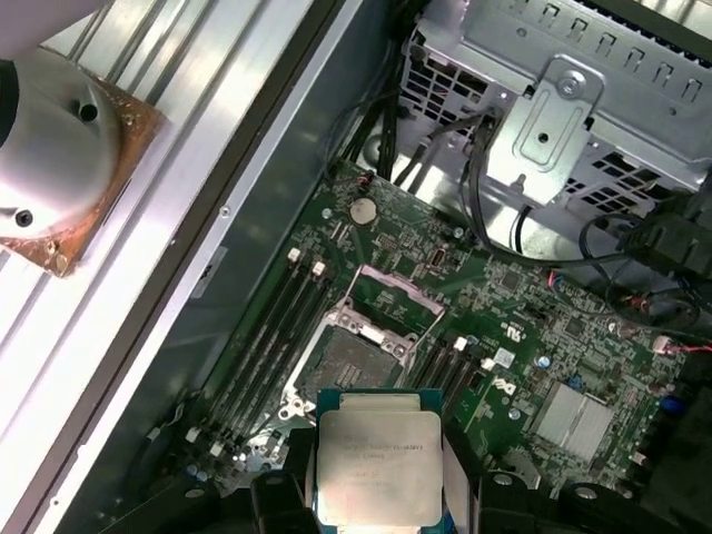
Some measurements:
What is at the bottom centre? A computer processor chip
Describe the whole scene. A black gripper holds a silver-topped processor over an open computer case containing a green motherboard with an open socket. Black cables and a perforated metal structure are at the upper right. On the left, a rounded silver piece is mounted on a copper-coloured plate on a ribbed metal surface.
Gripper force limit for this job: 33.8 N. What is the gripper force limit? The gripper force limit is 33.8 N.
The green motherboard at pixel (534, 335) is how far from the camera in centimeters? 32.8
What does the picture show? A gripper holds a processor above an open computer case with a green circuit board inside.
